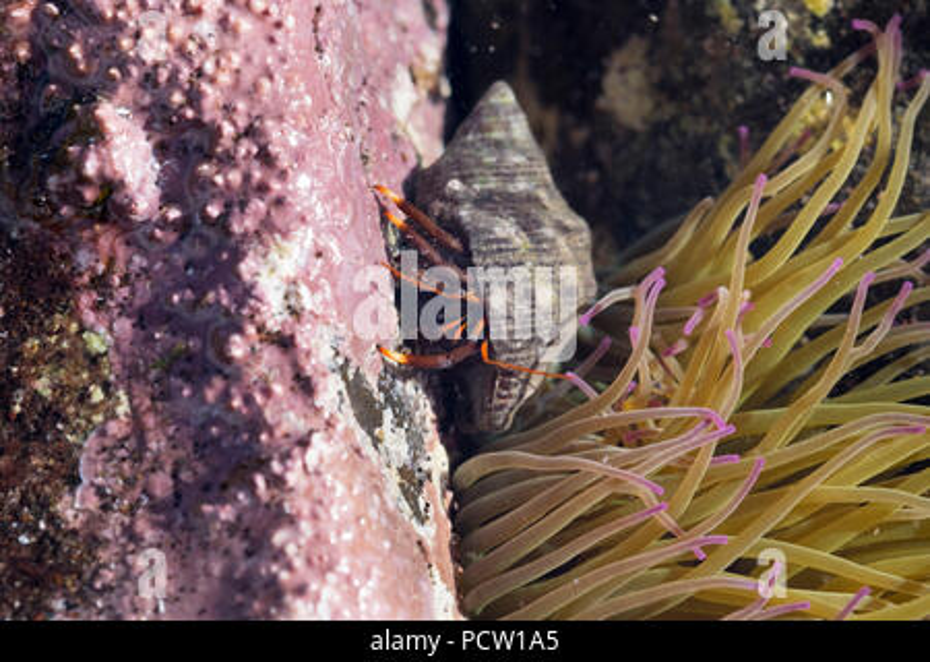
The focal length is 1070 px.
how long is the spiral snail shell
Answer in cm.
4.1 cm, roughly.
